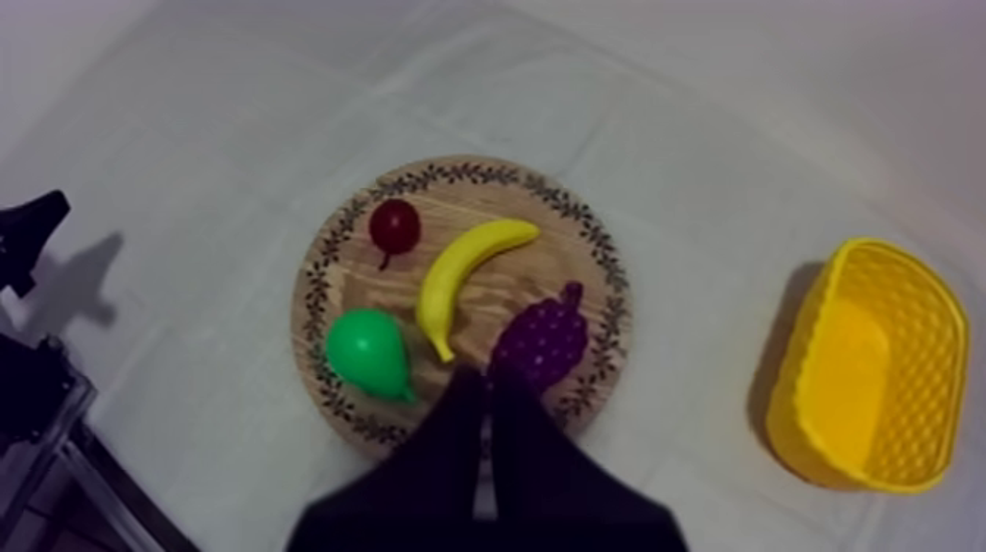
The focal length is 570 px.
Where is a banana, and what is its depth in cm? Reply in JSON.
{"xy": [468, 264], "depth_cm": 49.8}
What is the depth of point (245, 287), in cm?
51.3
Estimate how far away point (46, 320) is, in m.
0.49
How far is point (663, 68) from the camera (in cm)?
62.1
